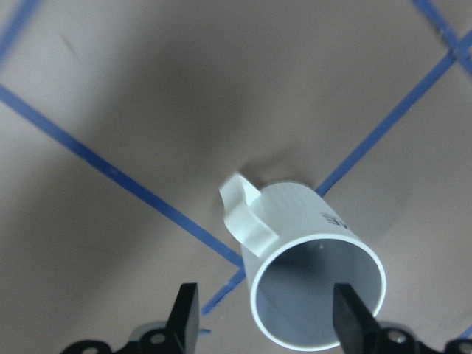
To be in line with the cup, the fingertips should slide 4.0 cm right.
